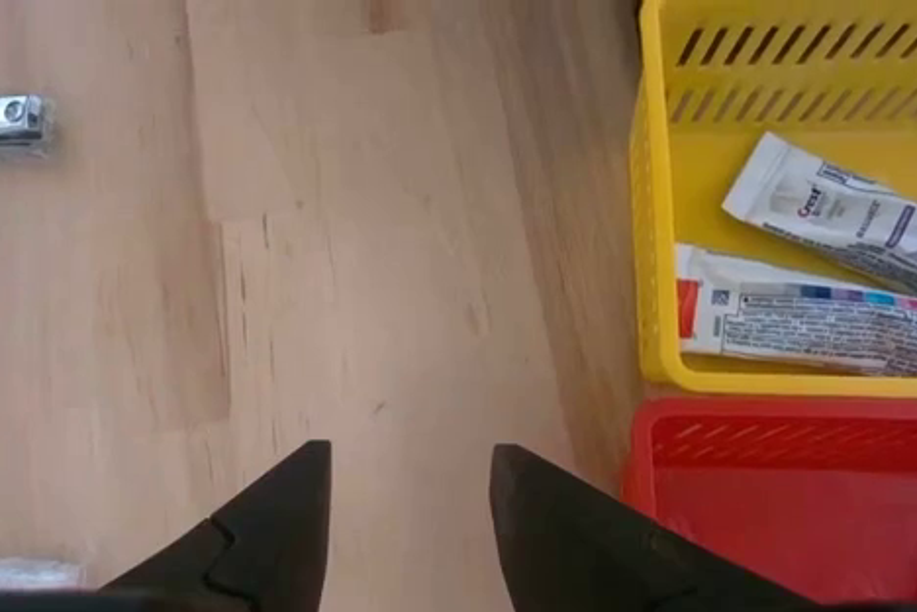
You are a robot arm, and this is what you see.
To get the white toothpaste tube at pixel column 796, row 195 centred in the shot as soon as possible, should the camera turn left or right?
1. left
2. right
2.
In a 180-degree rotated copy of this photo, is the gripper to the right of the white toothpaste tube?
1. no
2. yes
2.
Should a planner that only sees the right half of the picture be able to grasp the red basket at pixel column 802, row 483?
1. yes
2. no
1.
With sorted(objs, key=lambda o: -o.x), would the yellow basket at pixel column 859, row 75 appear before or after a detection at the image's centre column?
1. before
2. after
1.
